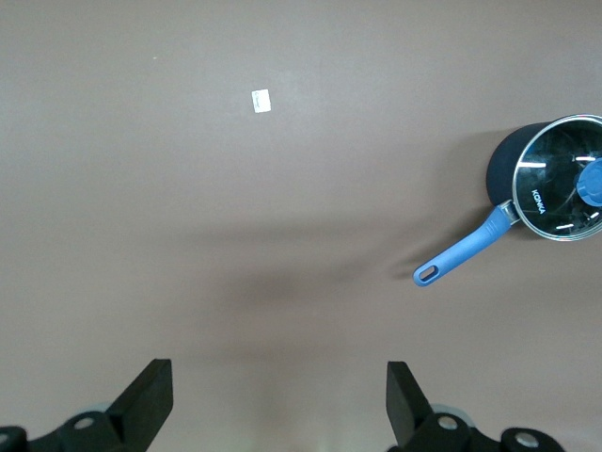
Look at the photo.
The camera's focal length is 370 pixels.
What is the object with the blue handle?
A saucepan with a glass lid

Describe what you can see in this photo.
A dark saucepan with a glass lid and a blue handle sits at the right, partly cut off by the edge of the photo. A small white label lies on the plain surface near the top, left of the pan. Two black gripper fingers reach in from the bottom corners.

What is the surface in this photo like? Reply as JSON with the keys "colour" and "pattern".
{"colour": "greyish beige", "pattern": "plain"}

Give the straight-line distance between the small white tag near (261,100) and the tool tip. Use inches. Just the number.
17.7

